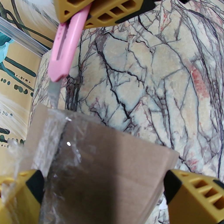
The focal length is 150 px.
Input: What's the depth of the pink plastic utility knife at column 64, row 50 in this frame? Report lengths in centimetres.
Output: The estimated depth of the pink plastic utility knife at column 64, row 50 from the camera is 9.5 centimetres.
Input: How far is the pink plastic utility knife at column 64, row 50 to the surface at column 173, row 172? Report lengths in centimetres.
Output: The 3D distance between the pink plastic utility knife at column 64, row 50 and the surface at column 173, row 172 comes to 11.4 centimetres.
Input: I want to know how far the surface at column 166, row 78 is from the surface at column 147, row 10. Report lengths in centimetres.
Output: As the crow flies, the surface at column 166, row 78 to the surface at column 147, row 10 is 18.0 centimetres.
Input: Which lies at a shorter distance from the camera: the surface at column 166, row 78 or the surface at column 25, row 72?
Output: In the comparison between the surface at column 166, row 78 and the surface at column 25, row 72, the closer to the camera is the surface at column 166, row 78.
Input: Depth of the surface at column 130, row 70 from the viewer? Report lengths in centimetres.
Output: Looking through the camera, the surface at column 130, row 70 is about 29.8 centimetres away.
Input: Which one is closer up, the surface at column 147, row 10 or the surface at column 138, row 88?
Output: Checking the surface at column 147, row 10 against the surface at column 138, row 88, the one with less depth is the surface at column 147, row 10.
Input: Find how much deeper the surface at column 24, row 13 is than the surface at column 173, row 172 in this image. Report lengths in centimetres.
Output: The extra depth of the surface at column 24, row 13 over the surface at column 173, row 172 is 28.0 centimetres.
